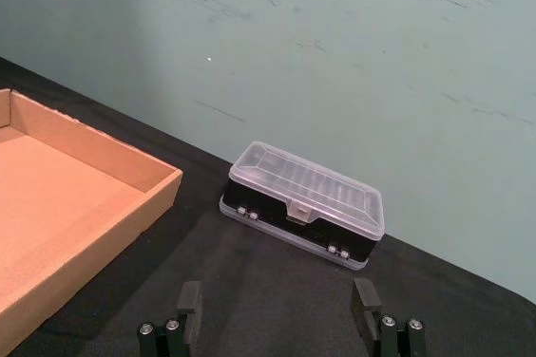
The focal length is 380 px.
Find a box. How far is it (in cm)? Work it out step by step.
Position in the image: (297, 200)
Edge pixels: (230, 172), (381, 236)
Span in pixels = sqrt((381 - 230)**2 + (236 - 172)**2) = 164 px
Real span ~ 15.0 cm
Distance = focal length * real span / span in pixels = 380 * 15.0 / 164 = 34.8 cm
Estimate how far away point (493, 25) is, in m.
0.546
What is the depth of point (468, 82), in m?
0.581
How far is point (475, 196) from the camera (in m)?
0.634
